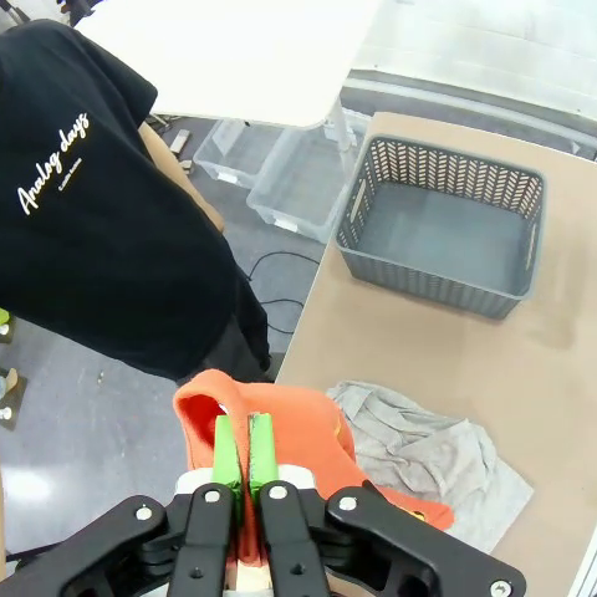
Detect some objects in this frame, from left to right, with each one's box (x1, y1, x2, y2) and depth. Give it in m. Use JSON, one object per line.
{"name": "white table", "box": [76, 0, 379, 128], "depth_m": 1.003}
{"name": "clear plastic bin", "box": [194, 119, 284, 189], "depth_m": 2.068}
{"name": "clear plastic bin", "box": [246, 111, 369, 243], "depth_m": 1.841}
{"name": "gray cloth", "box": [328, 382, 532, 552], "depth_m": 0.610}
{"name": "gray plastic basket", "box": [336, 137, 545, 318], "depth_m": 0.721}

